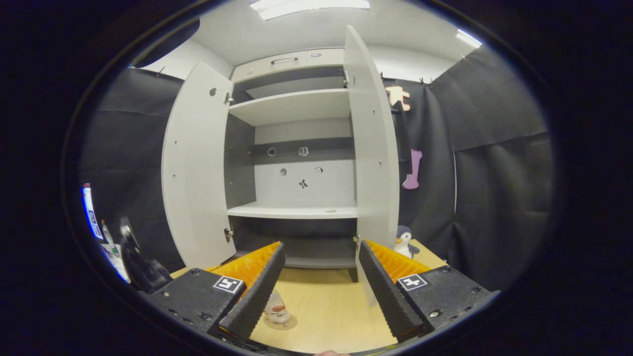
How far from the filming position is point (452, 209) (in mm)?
860

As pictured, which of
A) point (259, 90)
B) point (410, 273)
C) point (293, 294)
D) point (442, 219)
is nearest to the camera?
point (410, 273)

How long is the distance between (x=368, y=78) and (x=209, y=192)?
0.574 metres

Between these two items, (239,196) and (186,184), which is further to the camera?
(239,196)

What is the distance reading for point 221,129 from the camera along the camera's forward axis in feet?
1.600

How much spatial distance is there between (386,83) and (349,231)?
1.273 metres

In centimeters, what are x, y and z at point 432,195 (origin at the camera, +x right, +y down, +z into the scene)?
(82.4, 11.2, 92.3)

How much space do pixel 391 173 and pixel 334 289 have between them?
1.882ft

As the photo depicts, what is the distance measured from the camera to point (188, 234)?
1.059 ft

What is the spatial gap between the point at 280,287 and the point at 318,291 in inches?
6.32

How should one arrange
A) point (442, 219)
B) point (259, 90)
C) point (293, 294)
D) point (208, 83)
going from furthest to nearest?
point (442, 219)
point (259, 90)
point (293, 294)
point (208, 83)

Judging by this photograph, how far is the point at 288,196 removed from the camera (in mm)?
819

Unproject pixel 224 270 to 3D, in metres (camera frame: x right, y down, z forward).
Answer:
(-0.067, 0.072, 0.082)

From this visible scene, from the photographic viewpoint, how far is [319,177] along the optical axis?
2.602ft

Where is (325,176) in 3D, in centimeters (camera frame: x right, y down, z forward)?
(3.8, -3.1, 78.9)

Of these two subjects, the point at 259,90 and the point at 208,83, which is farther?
the point at 259,90

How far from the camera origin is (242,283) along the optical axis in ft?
0.220

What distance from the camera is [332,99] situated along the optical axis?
1.724 feet

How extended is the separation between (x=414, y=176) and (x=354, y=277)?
2.675ft

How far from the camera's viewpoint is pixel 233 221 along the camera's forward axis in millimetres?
581

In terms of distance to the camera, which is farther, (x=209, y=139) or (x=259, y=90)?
(x=259, y=90)

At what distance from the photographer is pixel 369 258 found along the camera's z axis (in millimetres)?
113

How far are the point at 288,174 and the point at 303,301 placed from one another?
0.671m
